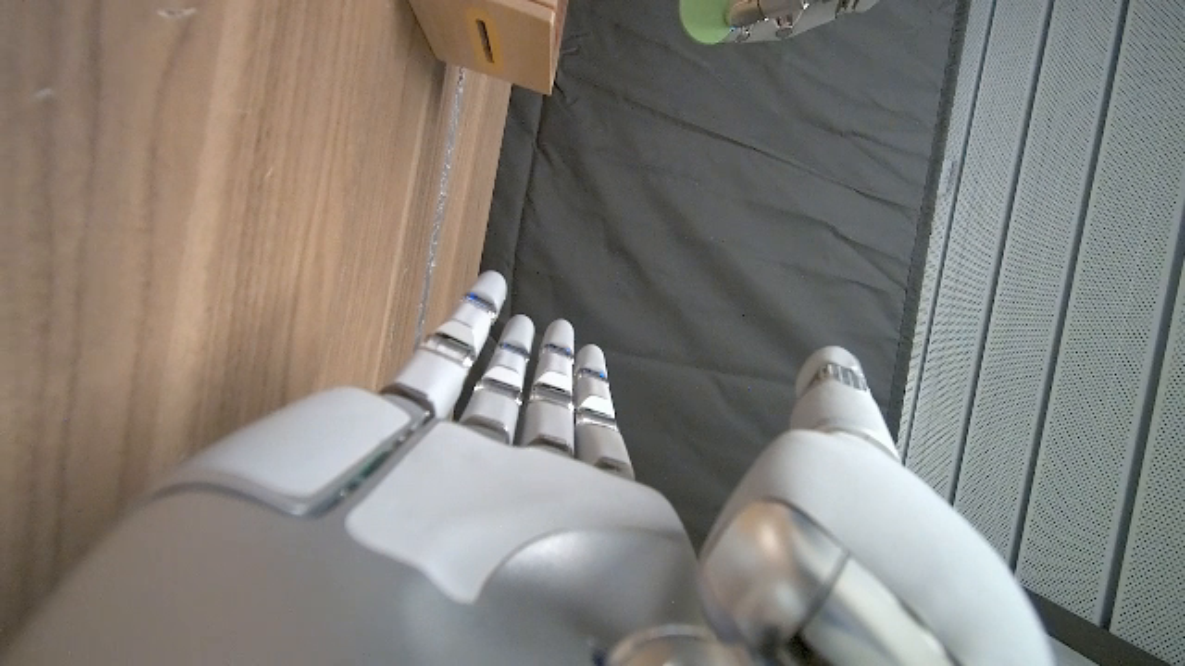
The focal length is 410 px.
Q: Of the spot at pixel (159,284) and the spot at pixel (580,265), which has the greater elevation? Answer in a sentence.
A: Of the spot at pixel (159,284) and the spot at pixel (580,265), the spot at pixel (580,265) is higher.
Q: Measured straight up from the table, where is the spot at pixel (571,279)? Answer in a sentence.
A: Relative to the table, the height of the spot at pixel (571,279) is 14.7 centimeters.
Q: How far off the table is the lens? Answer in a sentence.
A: The lens's height over the table is 11.7 centimeters.
